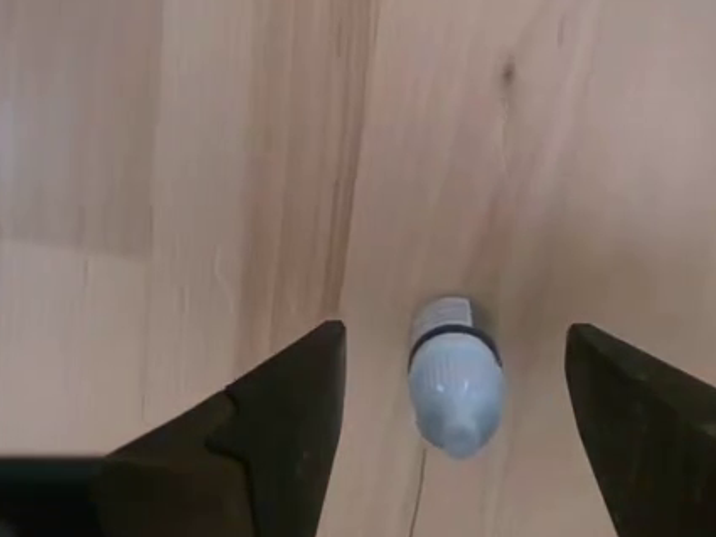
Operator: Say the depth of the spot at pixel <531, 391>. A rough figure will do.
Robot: approx. 13 cm
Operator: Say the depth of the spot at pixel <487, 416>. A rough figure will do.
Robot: approx. 9 cm
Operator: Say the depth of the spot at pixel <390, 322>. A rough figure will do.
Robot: approx. 13 cm
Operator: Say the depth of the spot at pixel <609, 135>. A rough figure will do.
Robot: approx. 11 cm
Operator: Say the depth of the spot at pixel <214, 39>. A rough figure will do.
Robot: approx. 12 cm
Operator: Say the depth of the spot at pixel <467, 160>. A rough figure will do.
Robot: approx. 12 cm
